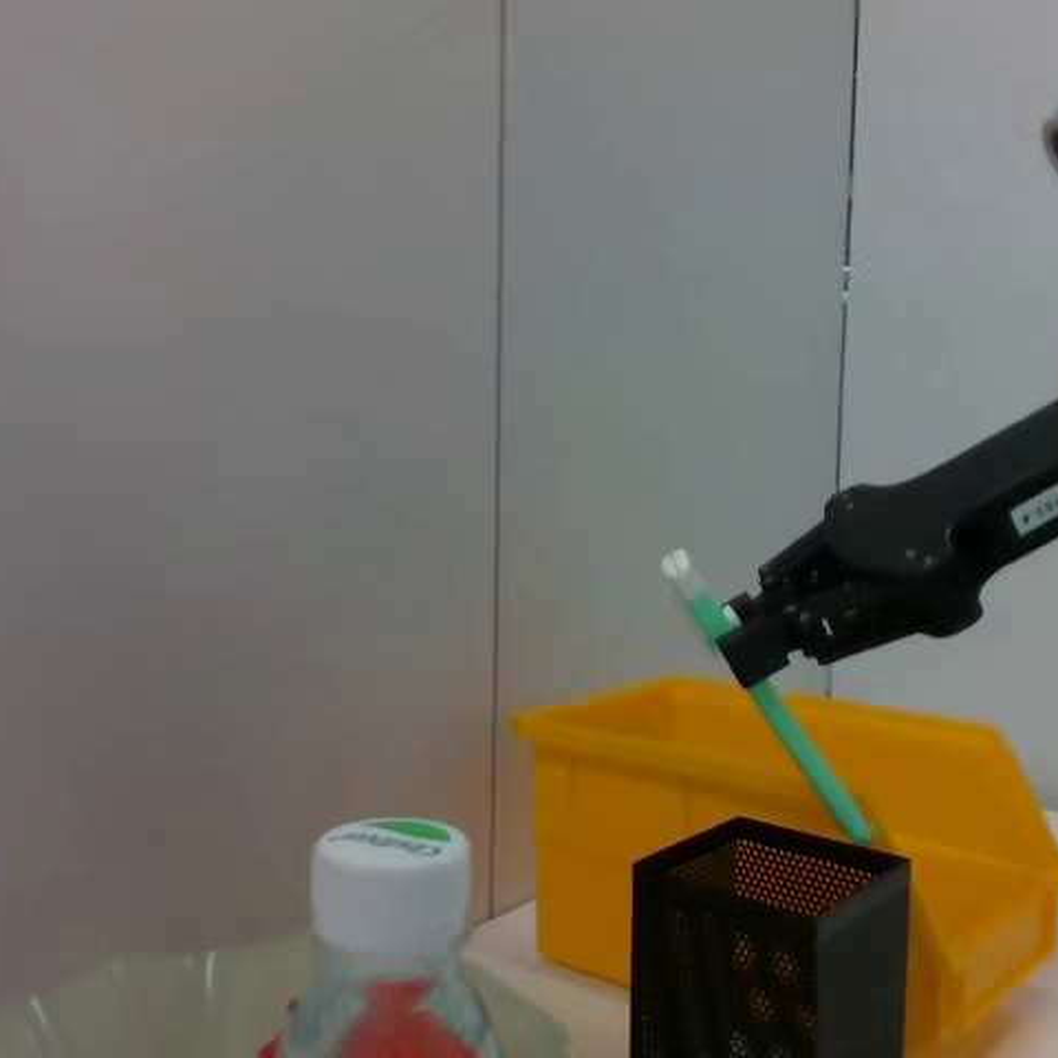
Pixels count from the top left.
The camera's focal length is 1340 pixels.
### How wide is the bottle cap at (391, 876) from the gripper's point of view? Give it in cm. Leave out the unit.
3.0

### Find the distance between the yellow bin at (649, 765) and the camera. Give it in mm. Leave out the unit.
578

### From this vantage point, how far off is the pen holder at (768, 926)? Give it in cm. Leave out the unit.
42.7

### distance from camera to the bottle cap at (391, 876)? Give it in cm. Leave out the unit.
25.2

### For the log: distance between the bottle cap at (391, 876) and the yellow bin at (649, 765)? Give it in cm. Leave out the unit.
33.5

